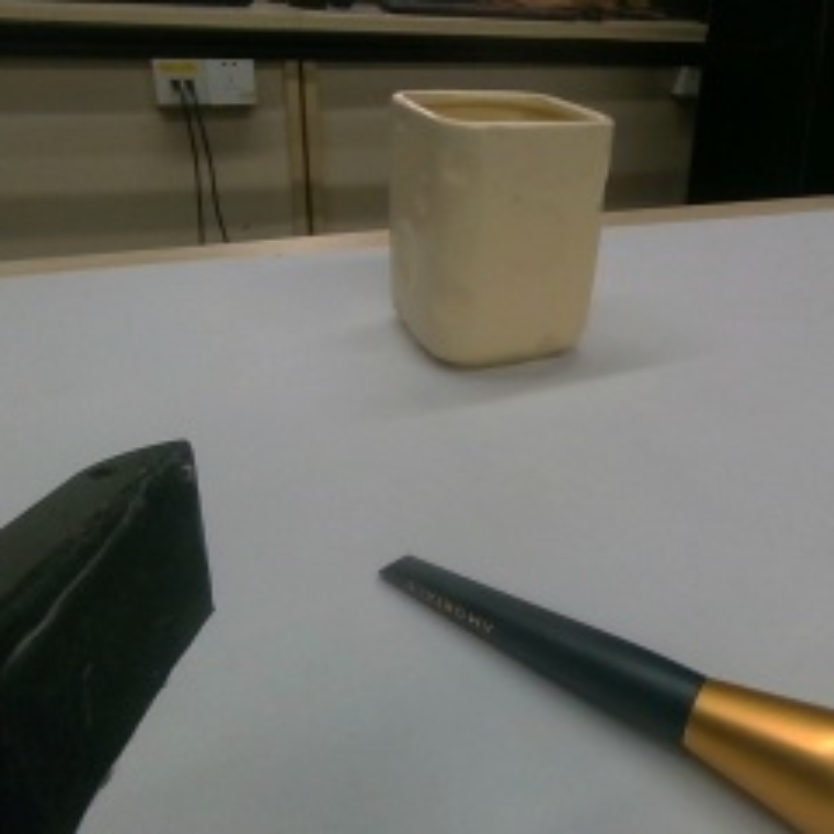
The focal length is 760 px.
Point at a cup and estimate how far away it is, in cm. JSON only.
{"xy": [502, 154], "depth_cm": 29.6}
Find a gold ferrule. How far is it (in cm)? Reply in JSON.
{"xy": [818, 766], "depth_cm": 15.9}
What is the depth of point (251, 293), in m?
0.411
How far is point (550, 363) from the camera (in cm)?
36.1
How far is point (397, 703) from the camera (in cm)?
19.0
